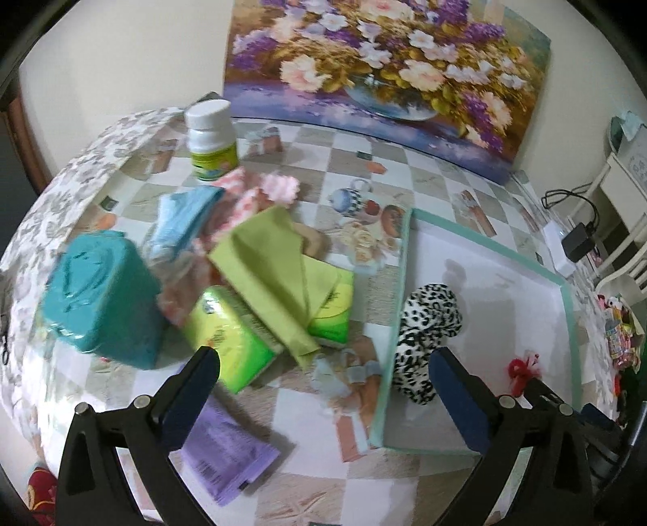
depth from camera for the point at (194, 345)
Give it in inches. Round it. 6 in
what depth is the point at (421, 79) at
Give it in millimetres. 297 mm
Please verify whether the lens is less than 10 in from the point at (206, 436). Yep
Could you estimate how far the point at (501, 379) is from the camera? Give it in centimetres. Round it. 19 cm
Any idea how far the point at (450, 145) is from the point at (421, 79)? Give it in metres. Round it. 0.14 m
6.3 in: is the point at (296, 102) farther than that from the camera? Yep
